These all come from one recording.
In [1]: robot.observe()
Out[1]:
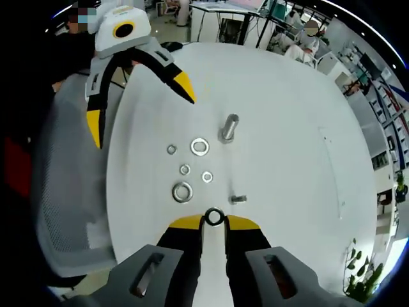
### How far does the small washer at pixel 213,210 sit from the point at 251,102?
0.280 metres or so.

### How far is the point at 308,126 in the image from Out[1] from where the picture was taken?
The camera is 0.311 metres from the point at 308,126 in the image from Out[1].

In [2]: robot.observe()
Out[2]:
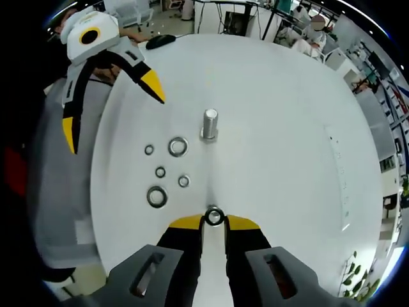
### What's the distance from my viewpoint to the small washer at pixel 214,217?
Maybe 0.126 metres.

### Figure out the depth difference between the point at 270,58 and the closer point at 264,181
0.123 metres farther.

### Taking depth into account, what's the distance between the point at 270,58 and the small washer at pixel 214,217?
About 0.489 metres apart.

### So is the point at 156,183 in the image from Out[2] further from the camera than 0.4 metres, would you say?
no

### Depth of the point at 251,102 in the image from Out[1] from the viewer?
Maybe 0.309 metres.

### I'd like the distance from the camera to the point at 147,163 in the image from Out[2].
That's 0.213 metres.

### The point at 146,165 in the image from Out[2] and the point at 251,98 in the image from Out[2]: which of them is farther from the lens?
The more distant is the point at 251,98 in the image from Out[2].

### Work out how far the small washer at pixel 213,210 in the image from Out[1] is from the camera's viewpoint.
Close to 0.129 metres.

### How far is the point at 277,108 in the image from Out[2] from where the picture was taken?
I'd estimate 0.264 metres.

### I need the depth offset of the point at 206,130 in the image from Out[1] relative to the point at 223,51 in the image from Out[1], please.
Just about -0.130 metres.

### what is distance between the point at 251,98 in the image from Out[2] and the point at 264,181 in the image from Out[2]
Straight line: 0.175 metres.

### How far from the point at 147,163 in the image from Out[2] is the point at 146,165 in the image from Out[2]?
About 0.005 metres, straight-line.

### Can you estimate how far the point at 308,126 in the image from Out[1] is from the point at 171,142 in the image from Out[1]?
Just about 0.370 metres.

